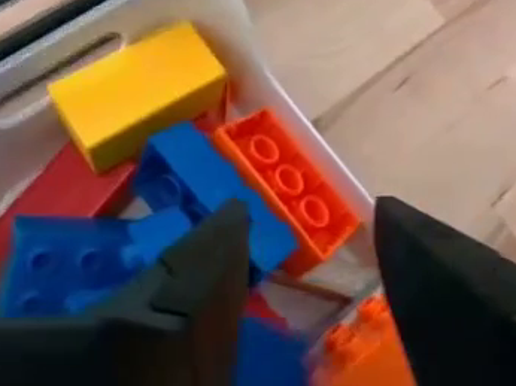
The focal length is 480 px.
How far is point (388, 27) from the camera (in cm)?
27.6
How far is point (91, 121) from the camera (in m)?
0.172
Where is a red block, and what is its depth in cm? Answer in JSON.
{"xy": [70, 191], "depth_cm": 18.9}
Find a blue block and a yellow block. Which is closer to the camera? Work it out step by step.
Blue block: at (269, 368), depth ≈ 15.2 cm
Yellow block: at (152, 85), depth ≈ 18.0 cm
Depths: 15.2 < 18.0
Closer: blue block
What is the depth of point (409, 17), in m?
0.280
